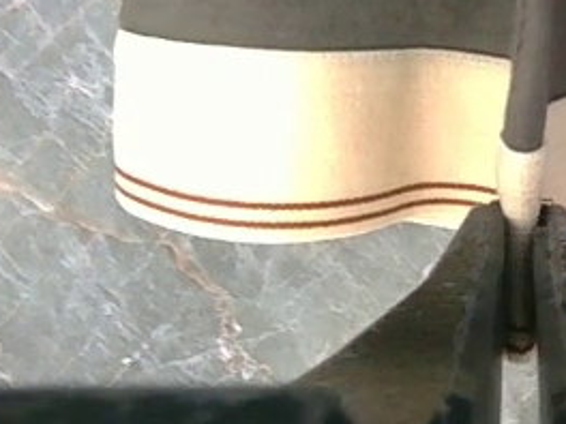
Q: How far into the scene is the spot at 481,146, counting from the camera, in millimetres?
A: 186 millimetres
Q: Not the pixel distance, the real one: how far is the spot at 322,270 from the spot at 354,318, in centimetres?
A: 1.2 centimetres
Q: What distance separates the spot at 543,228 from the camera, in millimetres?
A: 124 millimetres
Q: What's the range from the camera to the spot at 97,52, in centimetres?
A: 21.8 centimetres
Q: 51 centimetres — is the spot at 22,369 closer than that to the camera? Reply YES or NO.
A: YES
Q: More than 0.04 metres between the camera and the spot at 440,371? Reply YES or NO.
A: YES
